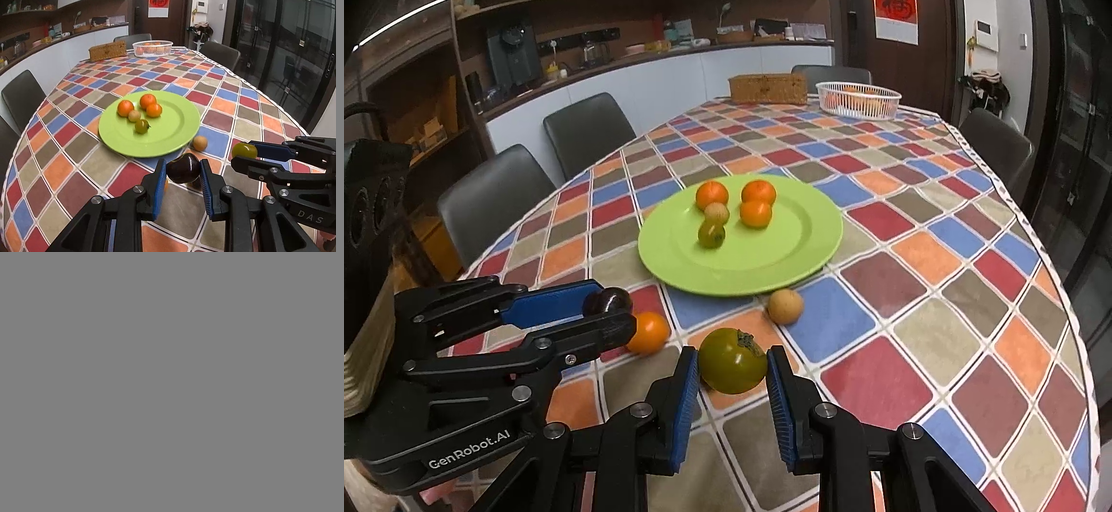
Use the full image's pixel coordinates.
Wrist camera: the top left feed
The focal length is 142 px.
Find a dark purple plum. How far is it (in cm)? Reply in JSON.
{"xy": [183, 171], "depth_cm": 11.1}
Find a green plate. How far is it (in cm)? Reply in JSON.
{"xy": [184, 120], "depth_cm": 29.5}
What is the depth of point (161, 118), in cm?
30.5
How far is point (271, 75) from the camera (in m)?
1.178
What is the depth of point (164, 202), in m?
0.176
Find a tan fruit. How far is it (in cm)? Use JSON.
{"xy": [199, 143], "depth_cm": 23.9}
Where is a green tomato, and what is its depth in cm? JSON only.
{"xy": [141, 126], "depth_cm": 25.4}
